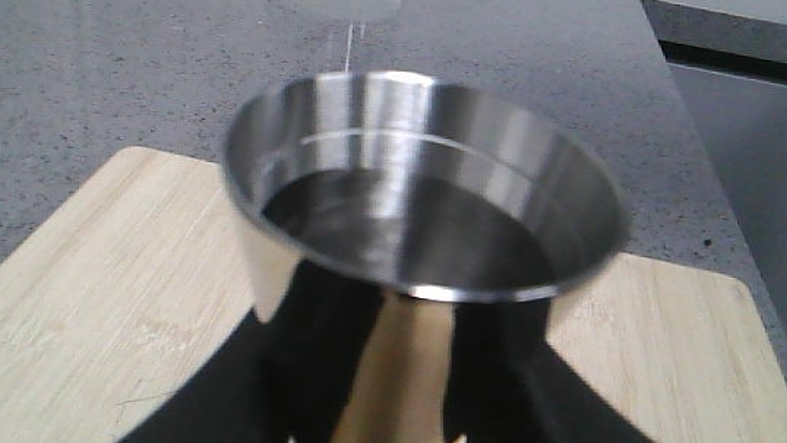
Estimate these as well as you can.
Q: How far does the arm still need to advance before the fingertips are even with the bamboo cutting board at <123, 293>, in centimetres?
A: 11.9
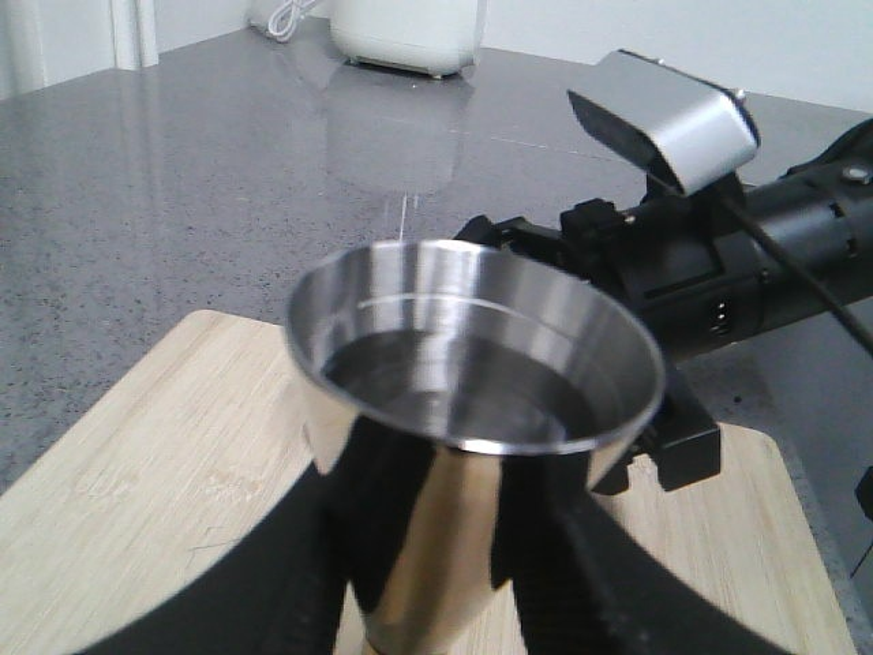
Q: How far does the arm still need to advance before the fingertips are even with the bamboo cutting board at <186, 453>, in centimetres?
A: 11.6
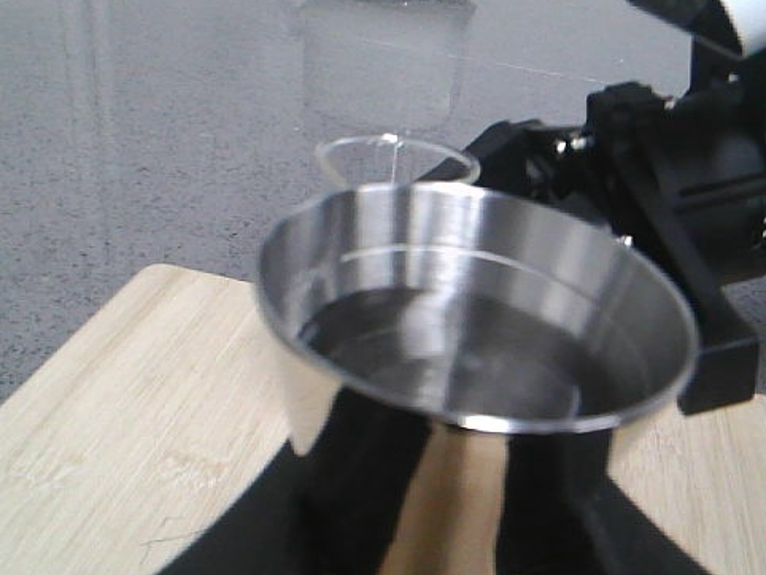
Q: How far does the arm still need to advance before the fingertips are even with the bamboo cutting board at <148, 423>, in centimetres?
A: 12.0
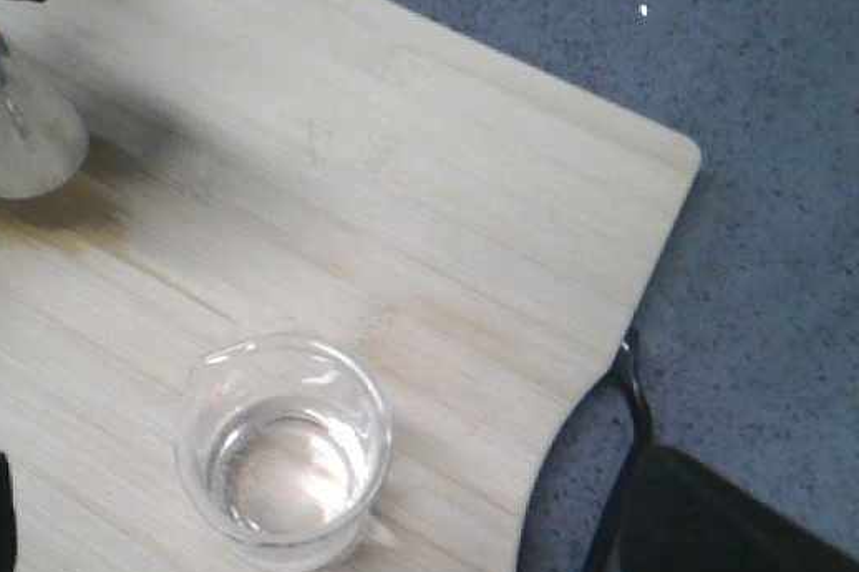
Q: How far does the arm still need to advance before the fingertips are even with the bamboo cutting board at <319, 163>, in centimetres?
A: 18.6
